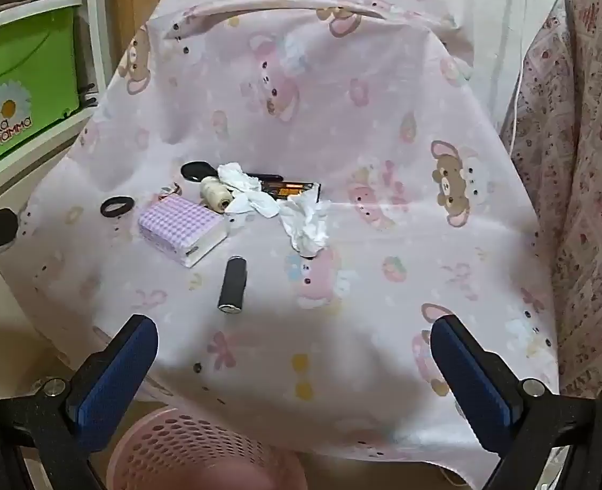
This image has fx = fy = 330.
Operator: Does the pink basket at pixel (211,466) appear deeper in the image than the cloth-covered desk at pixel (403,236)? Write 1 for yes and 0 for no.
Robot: 1
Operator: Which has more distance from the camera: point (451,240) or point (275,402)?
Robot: point (451,240)
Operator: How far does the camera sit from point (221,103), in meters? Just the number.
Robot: 0.311
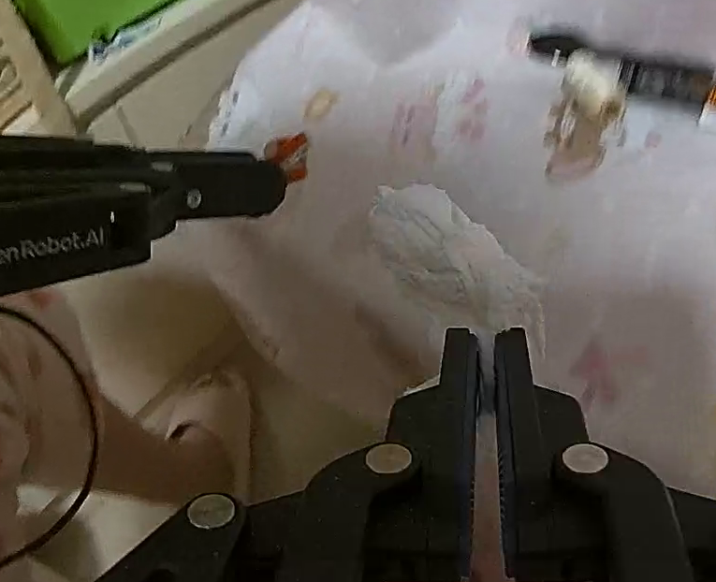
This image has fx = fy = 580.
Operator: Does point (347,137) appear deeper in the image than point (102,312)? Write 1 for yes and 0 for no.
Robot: 0
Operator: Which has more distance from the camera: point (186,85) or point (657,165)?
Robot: point (186,85)
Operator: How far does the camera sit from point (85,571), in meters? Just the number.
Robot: 0.664
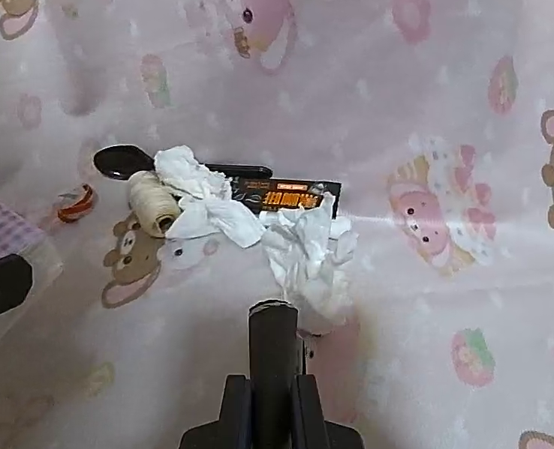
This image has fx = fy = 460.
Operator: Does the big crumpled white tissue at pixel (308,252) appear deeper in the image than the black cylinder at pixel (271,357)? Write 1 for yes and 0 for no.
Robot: 1
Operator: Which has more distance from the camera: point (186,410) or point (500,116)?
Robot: point (500,116)
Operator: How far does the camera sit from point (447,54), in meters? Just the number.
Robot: 0.204
